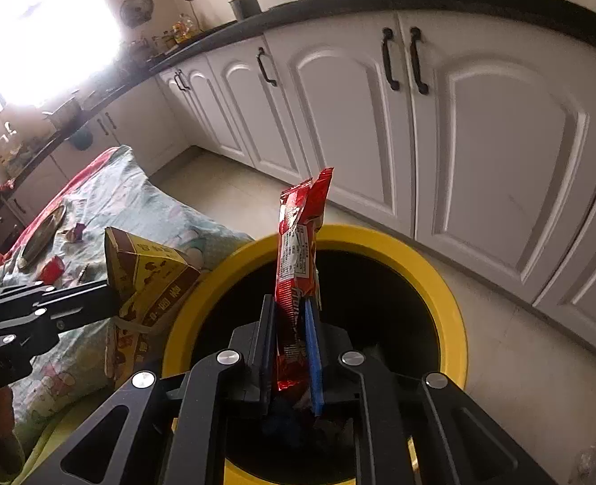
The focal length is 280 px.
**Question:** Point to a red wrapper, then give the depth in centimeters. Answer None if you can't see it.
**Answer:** (x=300, y=257), 13.0 centimeters

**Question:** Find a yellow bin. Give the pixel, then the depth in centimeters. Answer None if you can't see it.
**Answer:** (x=447, y=297), 20.0 centimeters

